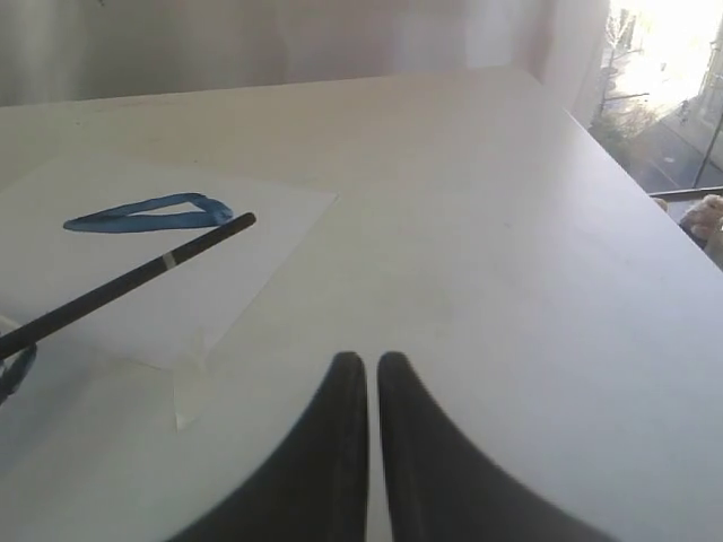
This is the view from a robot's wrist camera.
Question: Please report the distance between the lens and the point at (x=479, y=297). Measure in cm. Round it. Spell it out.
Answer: Thirty-seven centimetres.

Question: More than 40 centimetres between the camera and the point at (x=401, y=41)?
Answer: Yes.

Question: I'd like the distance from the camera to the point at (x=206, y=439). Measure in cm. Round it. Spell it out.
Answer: Twenty-nine centimetres.

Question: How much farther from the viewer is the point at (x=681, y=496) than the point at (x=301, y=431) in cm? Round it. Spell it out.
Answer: Seventeen centimetres.

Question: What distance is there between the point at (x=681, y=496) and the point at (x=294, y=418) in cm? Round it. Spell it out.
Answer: Nineteen centimetres.

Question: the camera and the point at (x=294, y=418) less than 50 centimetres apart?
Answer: Yes.

